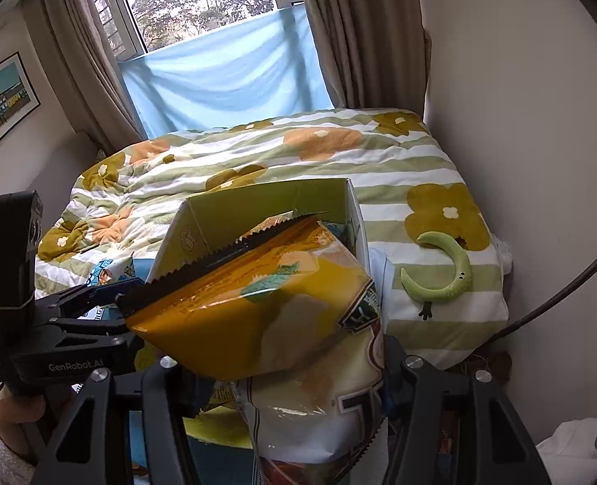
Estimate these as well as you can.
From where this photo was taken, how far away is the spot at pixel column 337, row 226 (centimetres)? 34.1 cm
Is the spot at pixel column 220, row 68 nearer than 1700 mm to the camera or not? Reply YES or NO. YES
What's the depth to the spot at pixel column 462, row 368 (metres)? 0.477 m
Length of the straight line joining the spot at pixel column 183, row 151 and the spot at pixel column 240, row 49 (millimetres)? 646 mm
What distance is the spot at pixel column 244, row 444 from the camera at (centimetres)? 14.3 cm
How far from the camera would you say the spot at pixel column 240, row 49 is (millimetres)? 1015 mm
